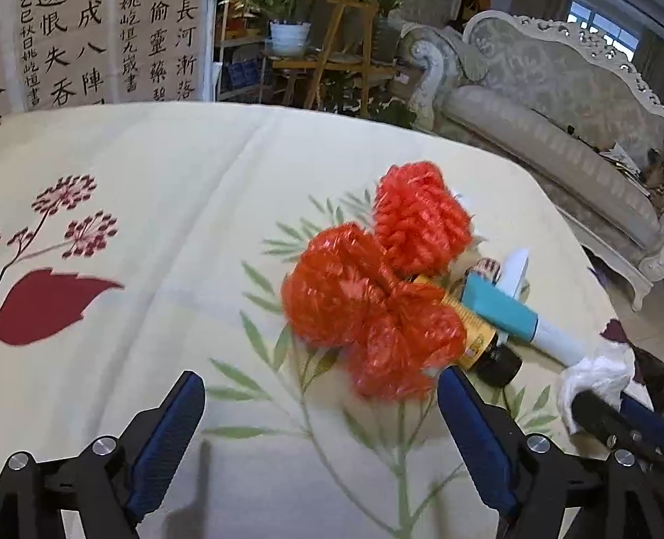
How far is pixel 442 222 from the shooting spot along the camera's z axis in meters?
0.170

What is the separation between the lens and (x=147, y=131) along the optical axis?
275mm

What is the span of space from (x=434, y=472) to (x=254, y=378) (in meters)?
0.087

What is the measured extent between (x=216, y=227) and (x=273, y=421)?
0.120 metres

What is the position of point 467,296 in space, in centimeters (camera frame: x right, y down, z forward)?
(7.2, 1.4, 17.2)

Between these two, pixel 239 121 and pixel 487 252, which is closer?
pixel 487 252

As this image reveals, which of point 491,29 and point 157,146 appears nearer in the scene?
point 157,146

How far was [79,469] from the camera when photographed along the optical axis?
0.175 feet

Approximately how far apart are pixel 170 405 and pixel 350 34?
4.727 ft

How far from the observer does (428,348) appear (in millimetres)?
124

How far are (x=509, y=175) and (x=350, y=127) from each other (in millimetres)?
186

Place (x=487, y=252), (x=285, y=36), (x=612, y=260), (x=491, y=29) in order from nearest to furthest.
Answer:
(x=487, y=252)
(x=285, y=36)
(x=612, y=260)
(x=491, y=29)

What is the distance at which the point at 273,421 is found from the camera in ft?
0.410

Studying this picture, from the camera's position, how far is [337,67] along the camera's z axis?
1160 mm

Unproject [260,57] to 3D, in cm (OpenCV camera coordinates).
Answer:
(-31.3, -96.7, 130.8)

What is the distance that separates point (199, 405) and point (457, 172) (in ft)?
0.988

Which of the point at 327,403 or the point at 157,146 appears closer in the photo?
the point at 327,403

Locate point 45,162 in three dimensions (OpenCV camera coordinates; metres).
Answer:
(-0.265, -0.105, 0.222)

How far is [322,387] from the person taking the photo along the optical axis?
14.0cm

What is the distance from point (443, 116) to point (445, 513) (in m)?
1.745

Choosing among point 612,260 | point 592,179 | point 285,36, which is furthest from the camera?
point 612,260

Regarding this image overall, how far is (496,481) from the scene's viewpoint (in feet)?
0.213

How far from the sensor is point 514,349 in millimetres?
171
